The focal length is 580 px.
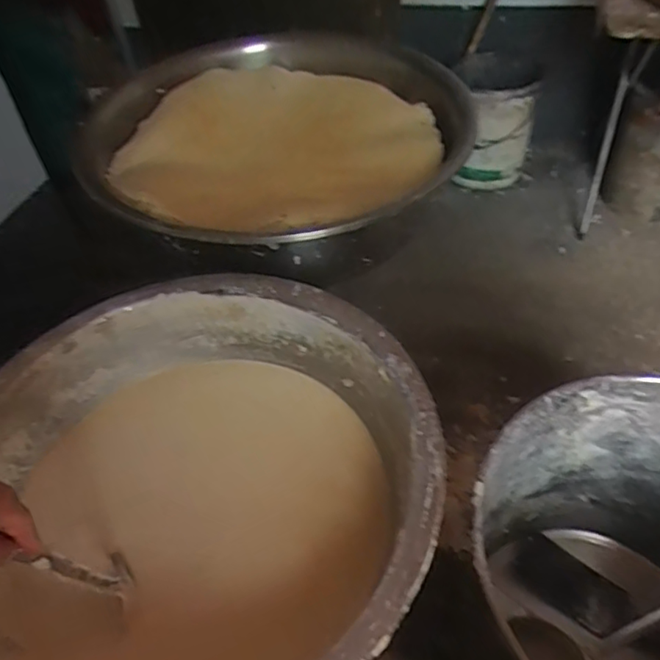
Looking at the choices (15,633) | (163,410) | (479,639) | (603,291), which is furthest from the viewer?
(603,291)

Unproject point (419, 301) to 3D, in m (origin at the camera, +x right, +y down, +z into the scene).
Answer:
(0.242, -0.077, 1.581)

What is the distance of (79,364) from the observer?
0.785 meters

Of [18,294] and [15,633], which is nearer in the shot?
[15,633]

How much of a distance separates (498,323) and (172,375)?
100.4cm

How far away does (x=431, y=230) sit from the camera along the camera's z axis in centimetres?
182.2

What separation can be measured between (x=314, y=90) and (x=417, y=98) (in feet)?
0.601

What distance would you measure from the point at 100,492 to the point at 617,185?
5.505 feet

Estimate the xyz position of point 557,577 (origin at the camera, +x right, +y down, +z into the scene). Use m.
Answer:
(0.439, 0.477, 1.126)

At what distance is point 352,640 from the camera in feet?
1.592

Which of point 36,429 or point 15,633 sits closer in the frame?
point 15,633

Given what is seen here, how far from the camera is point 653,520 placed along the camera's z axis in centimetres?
107.5

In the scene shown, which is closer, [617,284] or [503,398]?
[503,398]

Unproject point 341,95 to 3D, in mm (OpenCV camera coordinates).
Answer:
(20, -416, 1036)

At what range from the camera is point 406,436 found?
63.0 cm

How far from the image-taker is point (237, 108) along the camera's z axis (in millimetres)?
1037

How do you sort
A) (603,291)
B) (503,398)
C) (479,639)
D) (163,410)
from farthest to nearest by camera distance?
(603,291) > (503,398) > (479,639) > (163,410)

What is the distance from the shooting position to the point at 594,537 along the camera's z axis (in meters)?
1.161

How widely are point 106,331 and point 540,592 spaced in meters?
0.932

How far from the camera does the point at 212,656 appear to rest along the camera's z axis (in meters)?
0.600

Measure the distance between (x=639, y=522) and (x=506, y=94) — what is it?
3.945ft

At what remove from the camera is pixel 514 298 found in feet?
5.451

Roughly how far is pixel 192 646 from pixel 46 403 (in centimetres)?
36.9
